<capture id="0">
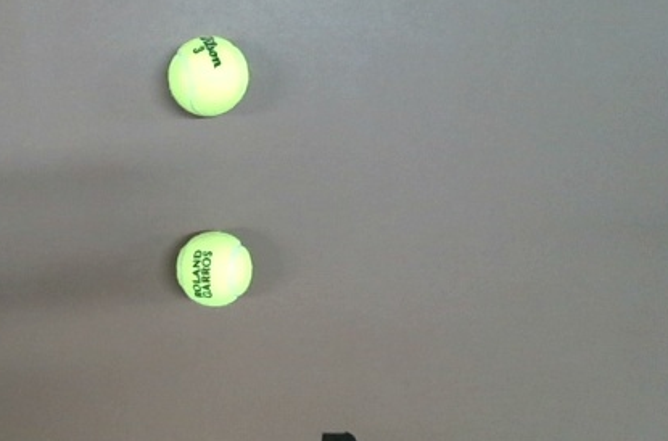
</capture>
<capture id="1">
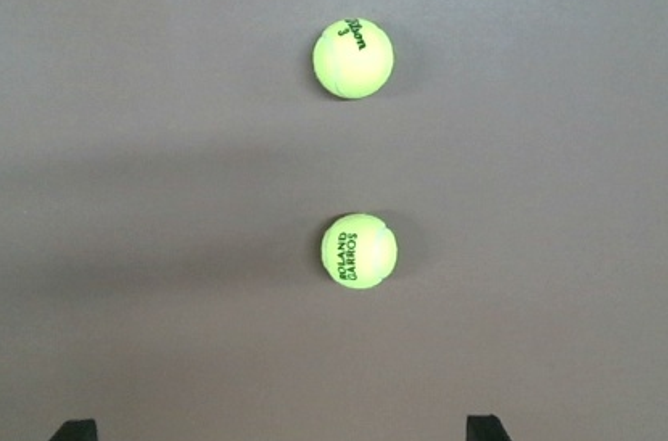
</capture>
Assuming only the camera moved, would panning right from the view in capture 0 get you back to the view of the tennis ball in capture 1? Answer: no
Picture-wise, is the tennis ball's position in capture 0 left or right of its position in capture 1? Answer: left
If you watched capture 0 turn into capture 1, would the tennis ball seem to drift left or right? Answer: right
